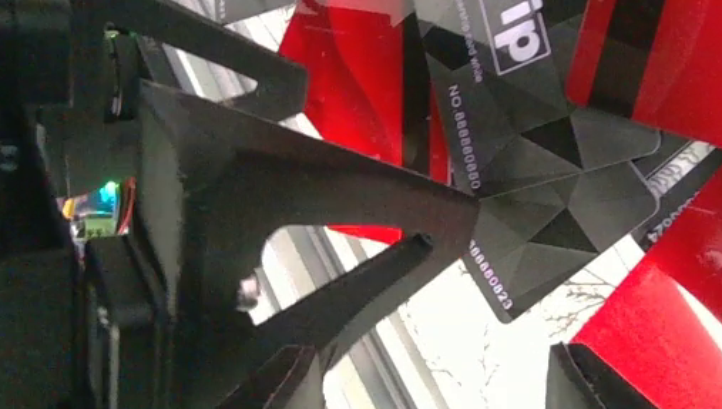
[request] How far from point <425, 19> is point <279, 67>? [metres]
[reply] around 0.049 m
[request] What depth would a depth sensor at the camera report for point <718, 3>? [metres]
[reply] around 0.106 m
[request] Who's farther from the camera here, point <69, 59> or point <449, 33>?
[reply] point <449, 33>
[request] What is the depth value of point <610, 118>? [metres]
[reply] around 0.126 m
